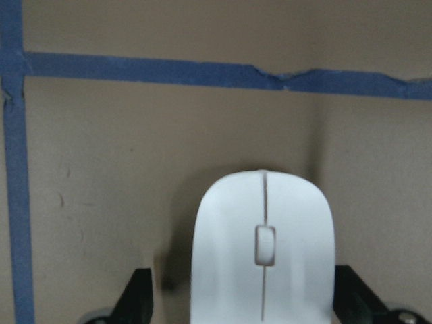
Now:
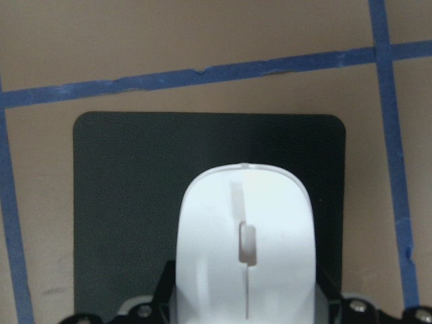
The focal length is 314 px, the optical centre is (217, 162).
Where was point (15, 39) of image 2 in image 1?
out of view
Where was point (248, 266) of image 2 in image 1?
moved
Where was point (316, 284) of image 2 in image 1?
on the gripper
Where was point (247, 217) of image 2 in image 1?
moved
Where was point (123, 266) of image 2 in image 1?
out of view
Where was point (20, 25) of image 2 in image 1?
out of view
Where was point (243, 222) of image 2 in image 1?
moved
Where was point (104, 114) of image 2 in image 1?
out of view
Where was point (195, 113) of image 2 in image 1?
out of view
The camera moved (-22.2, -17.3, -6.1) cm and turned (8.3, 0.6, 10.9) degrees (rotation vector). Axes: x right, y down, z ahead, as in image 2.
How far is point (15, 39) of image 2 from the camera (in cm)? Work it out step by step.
In image 1: out of view, so can't triangulate
Depth by eye ≈ 19.1 cm
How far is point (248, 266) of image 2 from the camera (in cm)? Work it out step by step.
In image 1: it moved, so can't triangulate
Depth by eye ≈ 13.5 cm
